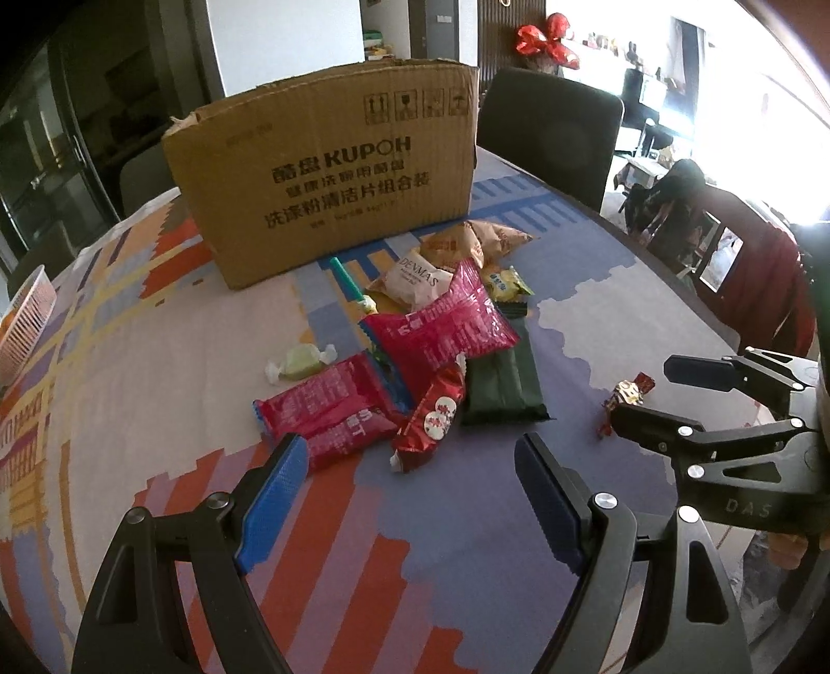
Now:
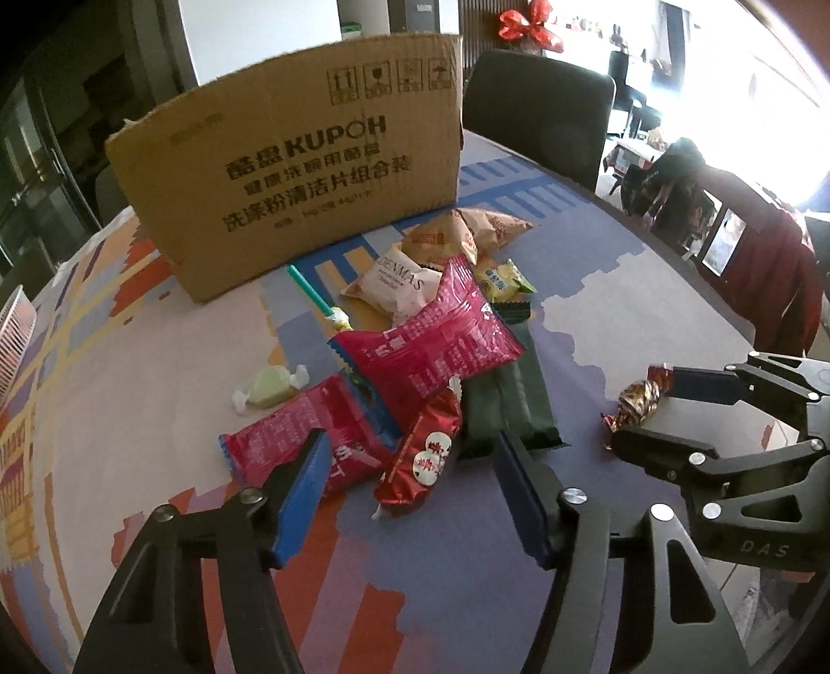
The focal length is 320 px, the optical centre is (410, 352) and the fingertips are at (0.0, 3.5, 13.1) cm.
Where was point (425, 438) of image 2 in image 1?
[435, 401]
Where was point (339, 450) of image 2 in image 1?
[362, 412]
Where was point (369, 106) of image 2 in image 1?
[397, 127]
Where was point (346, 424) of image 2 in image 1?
[368, 392]
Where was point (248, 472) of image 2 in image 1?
[279, 430]
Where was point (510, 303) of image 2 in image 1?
[510, 302]
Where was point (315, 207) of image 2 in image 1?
[345, 212]
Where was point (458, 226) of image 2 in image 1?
[468, 236]
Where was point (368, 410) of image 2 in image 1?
[387, 383]
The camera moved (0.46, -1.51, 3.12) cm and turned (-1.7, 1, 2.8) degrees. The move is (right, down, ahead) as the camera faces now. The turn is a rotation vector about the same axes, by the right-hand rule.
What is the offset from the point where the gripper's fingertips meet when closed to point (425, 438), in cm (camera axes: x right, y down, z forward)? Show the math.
Match in image 1: (435, 401)
Lens distortion: small
Without the rotation = (435, 401) rotated by (1.7, -1, -2.8) degrees = (431, 390)
Parallax in y = 390 - 438 = -48 px
Pixels from centre = 390 - 352 = 38 px
Depth = (focal length * move down - pixels from centre * move ahead) / parallax = (320 * (-1.51) - 38 * 3.12) / (-48) = (-483.2 - 118.56) / (-48) = -601.76 / (-48) = 12.5 cm
Right of the camera = (x - centre x) * depth / focal length = (425 - 410) * 12.5 / 320 = 0.6 cm
Down from the camera = (y - centre y) * depth / focal length = (438 - 352) * 12.5 / 320 = 3.4 cm
Offset = (right, down, depth) - fingertips = (0.6, 3.4, 12.5) - (0.0, 3.5, 13.1) = (0.6, -0.1, -0.6) cm
Between the fingers? yes
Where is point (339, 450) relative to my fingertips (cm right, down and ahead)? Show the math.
Match in image 1: (362, 412)
Lens distortion: too large to triangulate
Depth ~ 13.2 cm
Right of the camera ~ -3.1 cm
Down from the camera ~ 4.2 cm
Offset = (right, down, depth) - fingertips = (-3.1, 4.2, 13.2) - (0.0, 3.5, 13.1) = (-3.1, 0.7, 0.1) cm
Between the fingers? maybe
